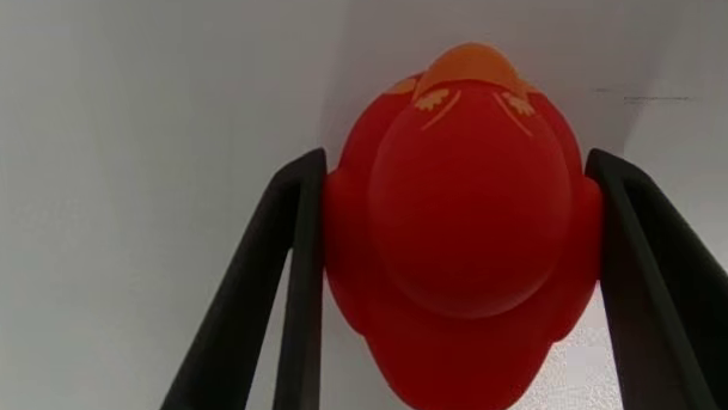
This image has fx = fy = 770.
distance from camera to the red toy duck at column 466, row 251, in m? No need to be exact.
0.11
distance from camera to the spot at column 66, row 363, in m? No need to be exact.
0.14
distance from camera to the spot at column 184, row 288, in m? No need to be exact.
0.14
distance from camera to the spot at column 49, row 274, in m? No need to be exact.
0.14
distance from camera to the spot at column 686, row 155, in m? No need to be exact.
0.13
